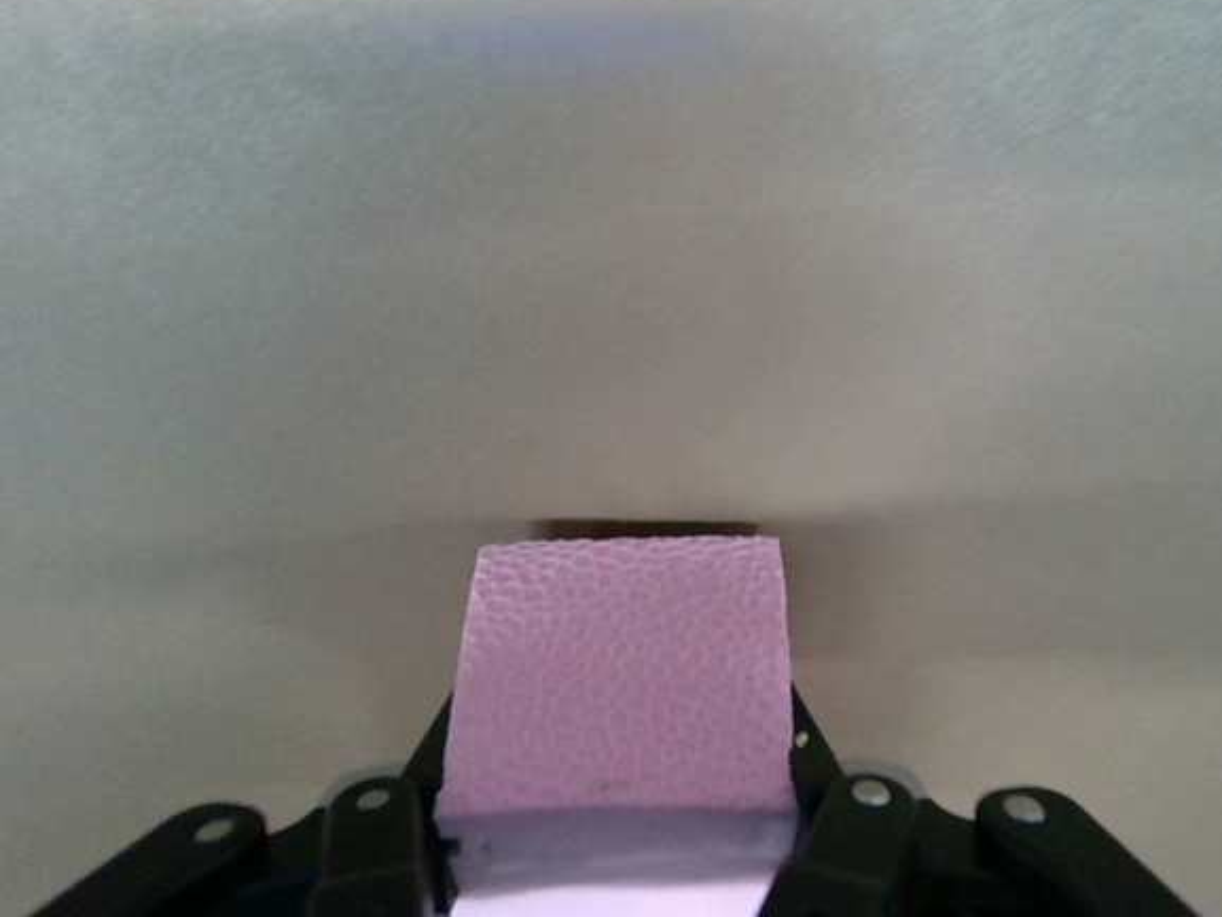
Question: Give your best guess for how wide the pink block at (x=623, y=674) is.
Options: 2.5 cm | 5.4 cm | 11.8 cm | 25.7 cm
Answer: 5.4 cm

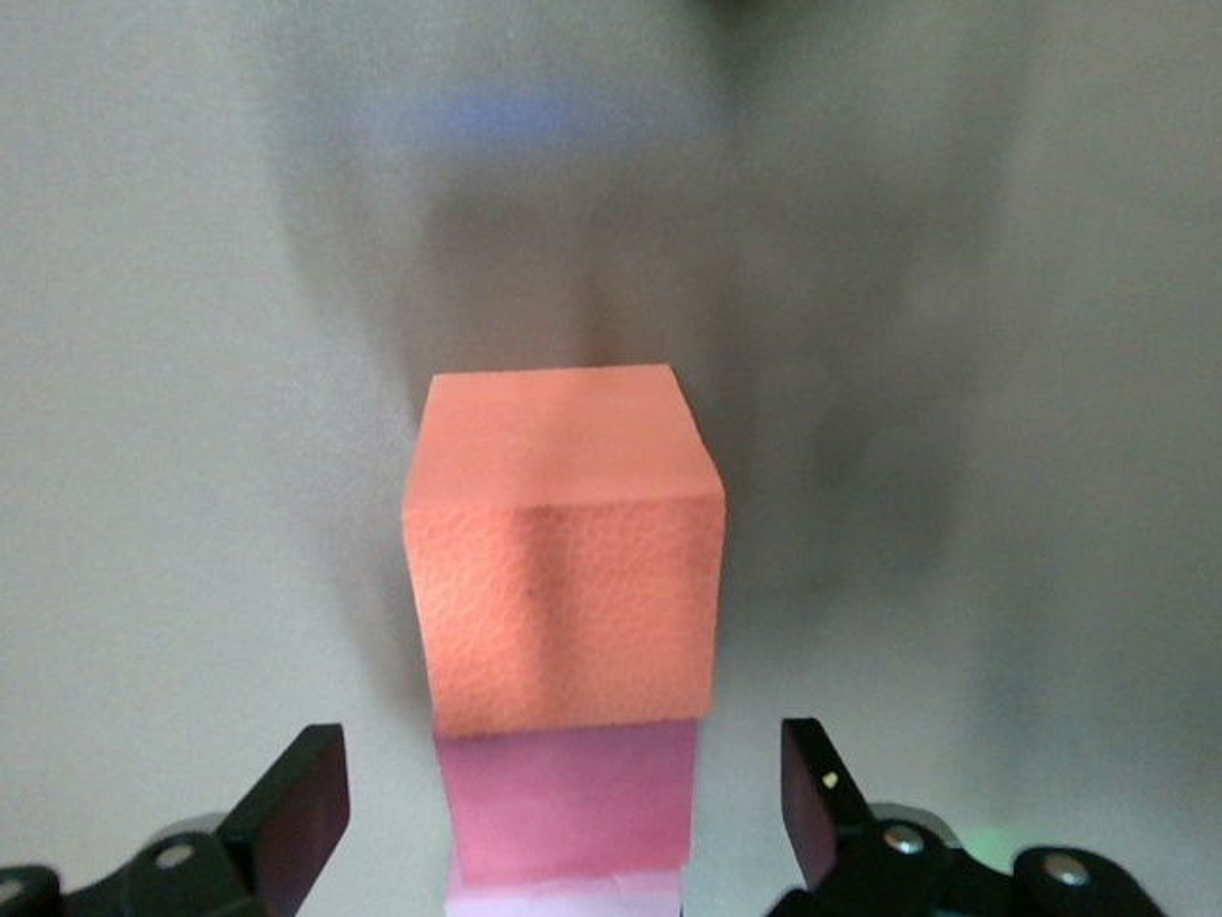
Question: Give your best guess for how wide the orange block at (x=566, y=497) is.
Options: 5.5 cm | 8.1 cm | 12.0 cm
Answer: 5.5 cm

